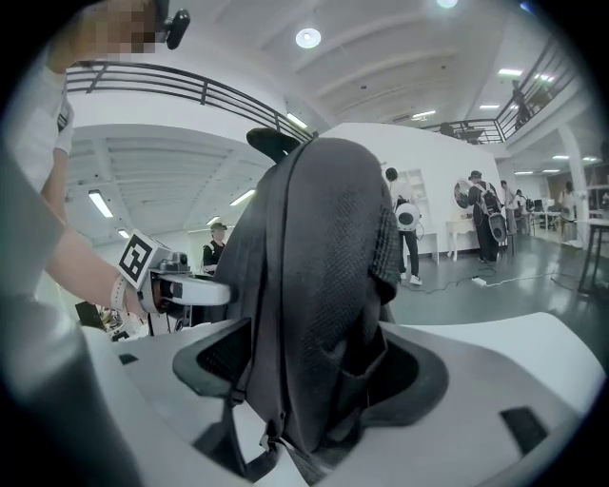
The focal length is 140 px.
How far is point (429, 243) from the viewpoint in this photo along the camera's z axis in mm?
2375

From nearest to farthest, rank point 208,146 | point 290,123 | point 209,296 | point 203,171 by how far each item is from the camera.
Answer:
point 209,296 < point 208,146 < point 203,171 < point 290,123

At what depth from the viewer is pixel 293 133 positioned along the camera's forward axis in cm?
275.8

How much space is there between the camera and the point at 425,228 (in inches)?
91.26

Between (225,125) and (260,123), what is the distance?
0.755m

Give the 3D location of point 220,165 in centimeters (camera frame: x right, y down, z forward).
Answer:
(-151.0, -142.0, 214.8)

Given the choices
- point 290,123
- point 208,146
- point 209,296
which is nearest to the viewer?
point 209,296

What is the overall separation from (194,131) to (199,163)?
92.3 cm

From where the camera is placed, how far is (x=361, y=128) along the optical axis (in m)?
2.772

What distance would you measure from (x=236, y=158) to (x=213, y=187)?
1.222 metres

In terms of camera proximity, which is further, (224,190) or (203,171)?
(224,190)

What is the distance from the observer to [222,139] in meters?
1.390

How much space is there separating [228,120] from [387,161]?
9.959 feet

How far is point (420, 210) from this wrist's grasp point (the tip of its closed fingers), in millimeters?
3291

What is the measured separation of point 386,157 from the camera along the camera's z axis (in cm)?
257.2

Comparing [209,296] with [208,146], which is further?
[208,146]

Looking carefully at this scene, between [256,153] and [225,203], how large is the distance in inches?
102.39

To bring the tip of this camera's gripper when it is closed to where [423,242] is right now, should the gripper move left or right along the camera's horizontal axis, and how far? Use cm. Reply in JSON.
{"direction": "right", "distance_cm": 246.0}

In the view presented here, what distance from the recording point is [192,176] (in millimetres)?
2114

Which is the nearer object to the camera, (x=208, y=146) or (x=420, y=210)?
(x=208, y=146)

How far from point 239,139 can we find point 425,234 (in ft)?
11.632

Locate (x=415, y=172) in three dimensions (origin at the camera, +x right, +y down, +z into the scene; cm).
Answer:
(223.8, -147.5, 229.0)

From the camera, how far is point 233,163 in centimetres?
218.7

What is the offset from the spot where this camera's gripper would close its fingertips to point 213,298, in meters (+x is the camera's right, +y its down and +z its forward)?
(-0.103, 0.011, 0.044)

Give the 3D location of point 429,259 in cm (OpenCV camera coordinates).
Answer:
(255.4, 28.4, 237.9)

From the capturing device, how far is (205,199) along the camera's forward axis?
3.260m
